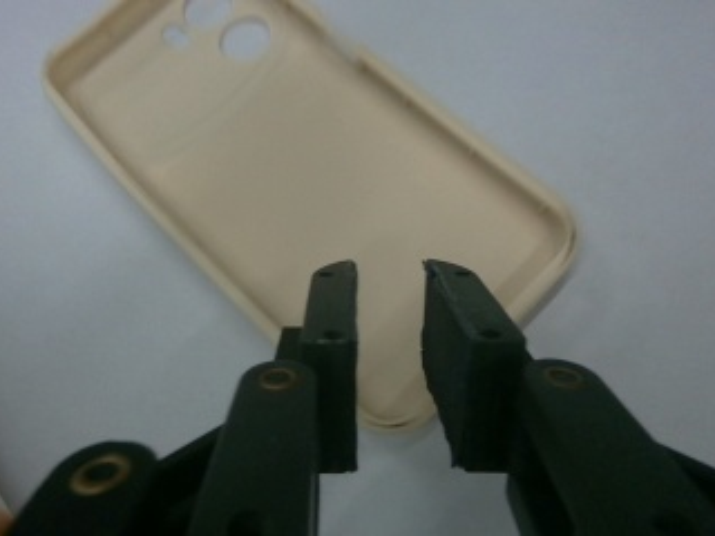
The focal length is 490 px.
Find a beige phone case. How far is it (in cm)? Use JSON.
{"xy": [300, 168], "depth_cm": 15.6}
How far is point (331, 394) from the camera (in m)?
0.08
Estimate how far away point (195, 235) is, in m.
0.15
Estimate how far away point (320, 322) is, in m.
0.08
